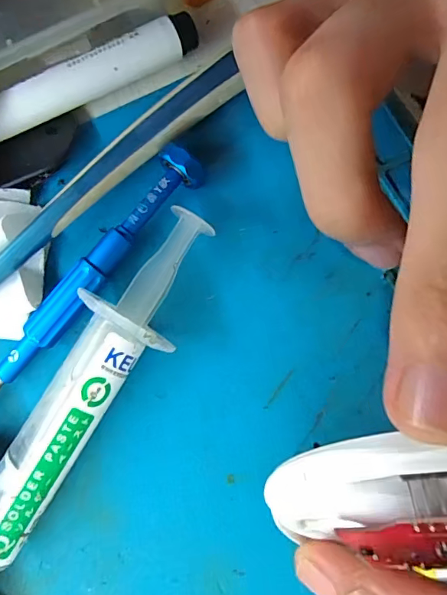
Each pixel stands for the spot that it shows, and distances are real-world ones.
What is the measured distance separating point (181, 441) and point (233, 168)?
91 mm

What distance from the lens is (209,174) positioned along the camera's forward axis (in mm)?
152

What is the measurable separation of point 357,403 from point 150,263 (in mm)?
74

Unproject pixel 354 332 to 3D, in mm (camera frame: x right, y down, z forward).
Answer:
(39, 9, 146)

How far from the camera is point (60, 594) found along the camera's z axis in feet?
0.445

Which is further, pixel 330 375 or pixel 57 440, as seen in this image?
pixel 330 375

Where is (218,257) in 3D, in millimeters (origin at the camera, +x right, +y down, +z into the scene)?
(-2, -14, 147)

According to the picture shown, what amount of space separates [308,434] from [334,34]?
0.351ft

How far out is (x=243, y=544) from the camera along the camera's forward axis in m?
0.139

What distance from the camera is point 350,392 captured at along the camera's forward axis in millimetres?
143

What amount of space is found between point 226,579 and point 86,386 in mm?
68

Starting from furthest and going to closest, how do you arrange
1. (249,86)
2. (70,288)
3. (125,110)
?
(125,110) → (70,288) → (249,86)

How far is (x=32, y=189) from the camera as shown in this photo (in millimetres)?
145

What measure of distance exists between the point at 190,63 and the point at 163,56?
14 mm

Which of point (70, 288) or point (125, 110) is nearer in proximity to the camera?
point (70, 288)

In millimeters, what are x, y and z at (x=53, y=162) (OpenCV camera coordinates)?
(-61, -49, 149)

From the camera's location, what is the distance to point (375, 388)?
0.143m

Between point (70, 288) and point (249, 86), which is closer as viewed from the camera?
point (249, 86)

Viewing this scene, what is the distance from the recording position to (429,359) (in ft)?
0.271

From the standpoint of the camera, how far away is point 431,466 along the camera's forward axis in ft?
0.283

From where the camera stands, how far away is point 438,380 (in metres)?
0.082

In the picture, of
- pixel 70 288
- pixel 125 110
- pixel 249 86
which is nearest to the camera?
pixel 249 86

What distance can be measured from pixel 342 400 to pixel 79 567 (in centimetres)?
9.2
